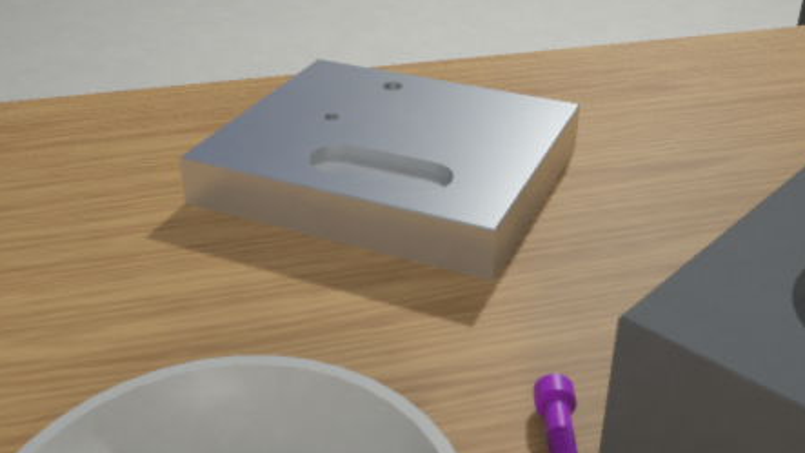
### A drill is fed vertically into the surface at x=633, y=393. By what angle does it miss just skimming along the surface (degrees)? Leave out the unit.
0

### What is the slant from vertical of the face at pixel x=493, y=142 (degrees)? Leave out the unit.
90

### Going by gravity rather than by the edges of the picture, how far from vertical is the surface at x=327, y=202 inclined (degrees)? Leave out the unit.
1

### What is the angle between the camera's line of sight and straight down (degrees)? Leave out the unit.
58

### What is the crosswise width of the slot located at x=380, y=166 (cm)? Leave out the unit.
2

